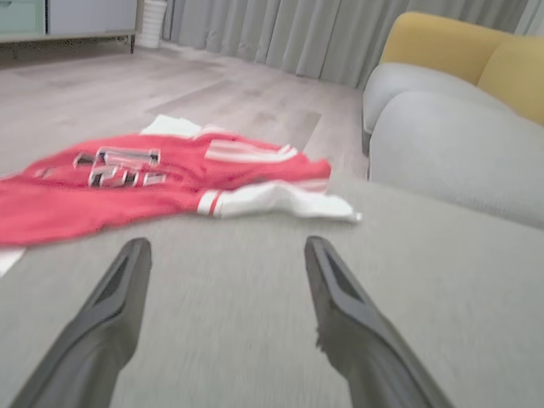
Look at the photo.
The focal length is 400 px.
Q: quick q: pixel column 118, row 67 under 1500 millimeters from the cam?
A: No.
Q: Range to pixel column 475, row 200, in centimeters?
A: 66.7 centimeters.
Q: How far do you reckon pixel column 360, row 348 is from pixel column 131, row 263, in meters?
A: 0.053 meters.
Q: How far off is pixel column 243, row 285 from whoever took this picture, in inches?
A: 10.0 inches.
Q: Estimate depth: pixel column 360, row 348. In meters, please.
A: 0.077 meters.
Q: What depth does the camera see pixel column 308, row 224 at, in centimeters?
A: 33.9 centimeters.
